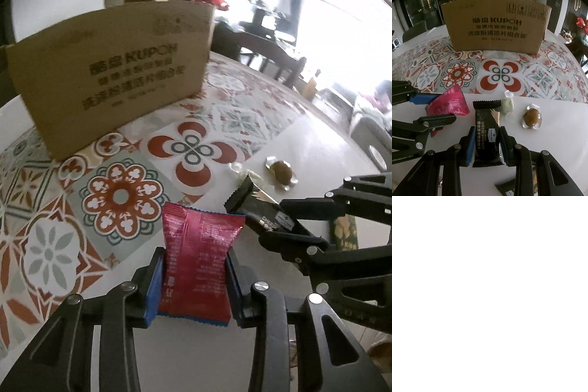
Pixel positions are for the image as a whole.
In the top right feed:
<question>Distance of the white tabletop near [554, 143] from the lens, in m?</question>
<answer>0.113 meters</answer>
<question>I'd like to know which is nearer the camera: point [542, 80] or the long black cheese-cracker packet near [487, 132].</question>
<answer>the long black cheese-cracker packet near [487, 132]</answer>
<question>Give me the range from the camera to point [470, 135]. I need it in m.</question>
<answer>0.092 meters</answer>
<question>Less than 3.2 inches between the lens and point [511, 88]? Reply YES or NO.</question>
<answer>NO</answer>
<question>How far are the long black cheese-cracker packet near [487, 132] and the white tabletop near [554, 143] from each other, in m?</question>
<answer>0.115 meters</answer>
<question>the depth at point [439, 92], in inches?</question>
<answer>6.5 inches</answer>
